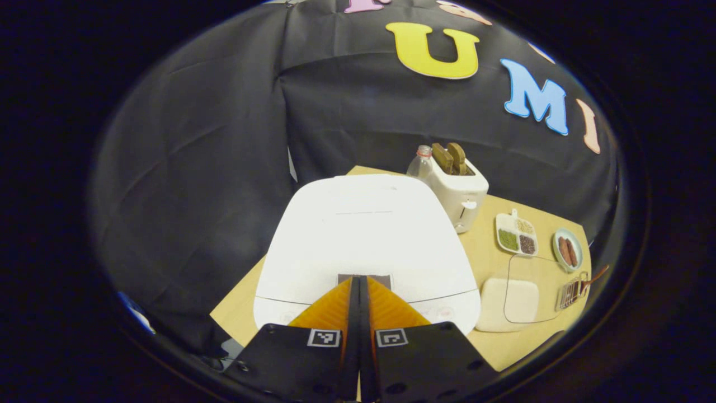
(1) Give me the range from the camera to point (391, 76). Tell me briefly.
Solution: Maybe 19.5 inches.
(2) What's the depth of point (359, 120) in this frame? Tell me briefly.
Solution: It's roughly 26.2 inches from the lens.
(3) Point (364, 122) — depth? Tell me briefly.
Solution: Depth: 26.2 inches.
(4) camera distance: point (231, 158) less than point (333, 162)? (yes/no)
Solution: yes
